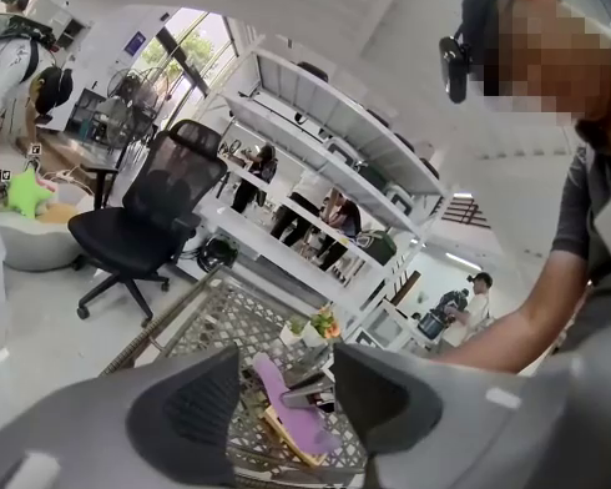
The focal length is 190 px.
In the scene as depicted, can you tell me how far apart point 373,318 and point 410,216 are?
1278 millimetres

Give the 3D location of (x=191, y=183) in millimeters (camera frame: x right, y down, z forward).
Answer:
(-681, -379, 989)

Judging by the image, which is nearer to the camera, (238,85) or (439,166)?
(439,166)

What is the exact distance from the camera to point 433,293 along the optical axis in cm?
449.3

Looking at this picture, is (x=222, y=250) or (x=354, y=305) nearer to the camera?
(x=222, y=250)

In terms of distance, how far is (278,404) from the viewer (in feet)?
0.916

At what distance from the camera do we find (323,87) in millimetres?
1103

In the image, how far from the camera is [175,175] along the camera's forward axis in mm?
946

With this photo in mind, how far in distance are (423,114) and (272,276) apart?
2.497m

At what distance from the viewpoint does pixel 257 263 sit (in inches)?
77.64

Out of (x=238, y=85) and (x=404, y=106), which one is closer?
(x=404, y=106)

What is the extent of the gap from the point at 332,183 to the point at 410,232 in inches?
33.81

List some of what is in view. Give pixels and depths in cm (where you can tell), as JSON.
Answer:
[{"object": "cloth", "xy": [282, 391], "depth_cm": 30.0}, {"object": "black office chair", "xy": [147, 220], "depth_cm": 90.6}, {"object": "calculator", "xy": [289, 433]}]

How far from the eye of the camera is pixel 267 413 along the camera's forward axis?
27.0cm

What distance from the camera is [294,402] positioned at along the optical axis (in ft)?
0.877

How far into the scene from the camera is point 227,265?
1495 mm

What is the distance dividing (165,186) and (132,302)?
2.508 ft

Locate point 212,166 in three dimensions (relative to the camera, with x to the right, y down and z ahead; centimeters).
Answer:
(-56.2, -49.3, 103.2)
